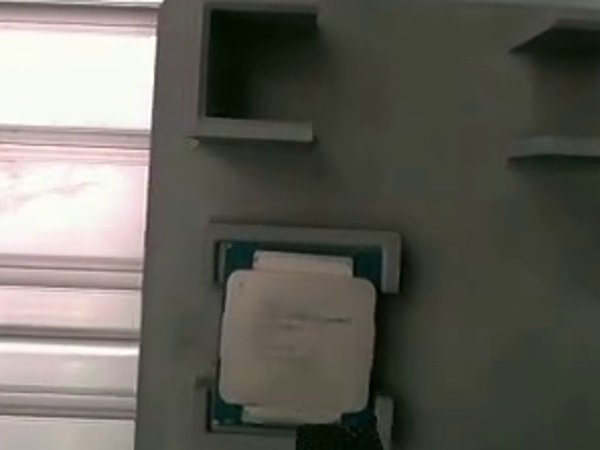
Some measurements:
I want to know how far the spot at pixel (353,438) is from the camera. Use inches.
about 6.1 in
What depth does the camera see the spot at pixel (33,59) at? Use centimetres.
about 24.6 cm
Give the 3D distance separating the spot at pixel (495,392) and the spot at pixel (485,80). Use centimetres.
about 9.5 cm
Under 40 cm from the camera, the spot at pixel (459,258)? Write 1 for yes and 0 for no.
1
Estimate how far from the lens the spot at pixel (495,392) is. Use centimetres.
about 25.1 cm
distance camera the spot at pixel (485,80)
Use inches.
about 9.6 in
